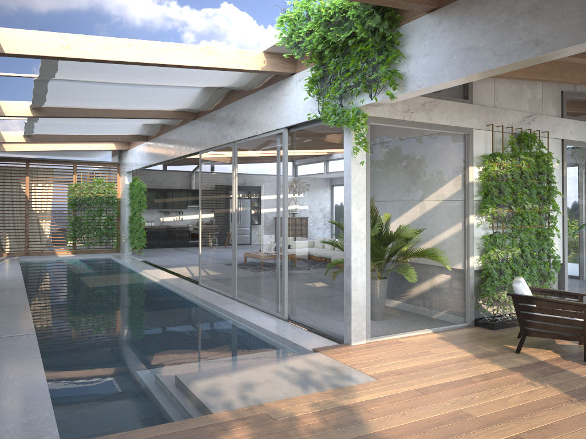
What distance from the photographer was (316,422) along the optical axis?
3.75 m

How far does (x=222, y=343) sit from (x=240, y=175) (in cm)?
328

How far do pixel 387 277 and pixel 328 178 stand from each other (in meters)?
1.42

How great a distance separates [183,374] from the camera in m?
4.81

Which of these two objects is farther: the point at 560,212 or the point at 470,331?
the point at 560,212

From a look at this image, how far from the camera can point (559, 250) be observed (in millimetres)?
7764

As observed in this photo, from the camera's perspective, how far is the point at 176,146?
11.7m

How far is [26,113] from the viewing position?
29.6 ft

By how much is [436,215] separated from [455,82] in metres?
2.34

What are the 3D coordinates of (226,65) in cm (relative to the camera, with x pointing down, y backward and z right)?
(-194, -638, -84)

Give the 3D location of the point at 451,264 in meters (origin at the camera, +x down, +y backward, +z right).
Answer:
(0.60, -6.67, 2.09)

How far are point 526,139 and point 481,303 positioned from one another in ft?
7.75

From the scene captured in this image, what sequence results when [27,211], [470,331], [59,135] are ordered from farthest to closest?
[27,211] > [59,135] > [470,331]

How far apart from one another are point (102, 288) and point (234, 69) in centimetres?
592

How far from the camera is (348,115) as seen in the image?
219 inches

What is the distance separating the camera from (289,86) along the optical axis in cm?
701

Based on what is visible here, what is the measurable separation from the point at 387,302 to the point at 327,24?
10.7 feet

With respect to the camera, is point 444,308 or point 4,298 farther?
point 4,298

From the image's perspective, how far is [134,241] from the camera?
619 inches

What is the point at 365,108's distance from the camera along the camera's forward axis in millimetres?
5737

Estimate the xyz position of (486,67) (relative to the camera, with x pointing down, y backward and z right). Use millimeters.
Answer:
(-1239, -4138, 1575)

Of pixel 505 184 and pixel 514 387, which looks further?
pixel 505 184

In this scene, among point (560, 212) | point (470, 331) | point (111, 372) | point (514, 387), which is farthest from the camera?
point (560, 212)
